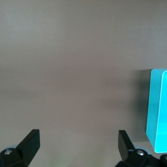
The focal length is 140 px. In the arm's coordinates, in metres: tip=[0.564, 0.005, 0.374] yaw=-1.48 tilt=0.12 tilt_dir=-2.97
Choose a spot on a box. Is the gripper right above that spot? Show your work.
Box: pixel (154, 104)
Where the gripper would land: (84, 77)
Gap right in the picture ≈ 0.262 m
Gap up in the picture ≈ -0.098 m
Picture right, in the arm's axes = (cos(yaw), sin(yaw)) = (cos(-1.48), sin(-1.48)) = (0.091, -0.996)
Picture up, in the arm's axes = (-sin(yaw), cos(yaw)) = (0.996, 0.091)
Move = gap right × picture right + gap up × picture up = 0.262 × (0.091, -0.996) + (-0.098) × (0.996, 0.091) = (-0.074, -0.270) m
Goal = tip + move = (0.564, 0.005) + (-0.074, -0.270) = (0.490, -0.265) m
Distance to move = √((-0.074)² + (-0.270)²) = 0.280 m
Lined up (within 0.02 m)? 0.280 ≥ 0.02, so no
